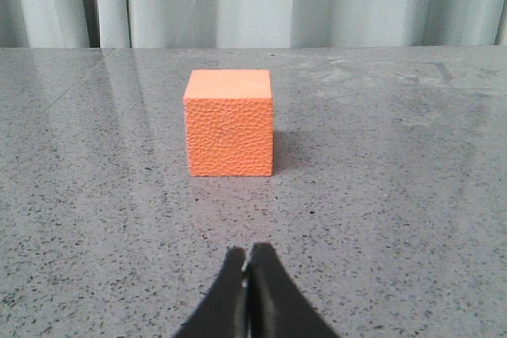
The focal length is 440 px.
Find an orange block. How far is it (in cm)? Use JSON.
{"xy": [229, 122], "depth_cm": 29.5}
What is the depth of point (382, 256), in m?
0.239
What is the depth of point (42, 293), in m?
0.216
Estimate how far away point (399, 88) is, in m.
0.482
